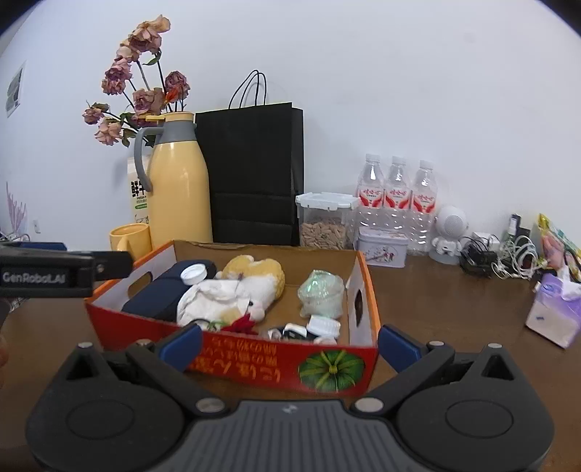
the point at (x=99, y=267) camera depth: 5 inches
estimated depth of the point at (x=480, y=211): 22 inches
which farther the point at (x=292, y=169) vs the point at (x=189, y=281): the point at (x=292, y=169)
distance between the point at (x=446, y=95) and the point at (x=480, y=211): 12 inches
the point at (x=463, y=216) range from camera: 20 inches
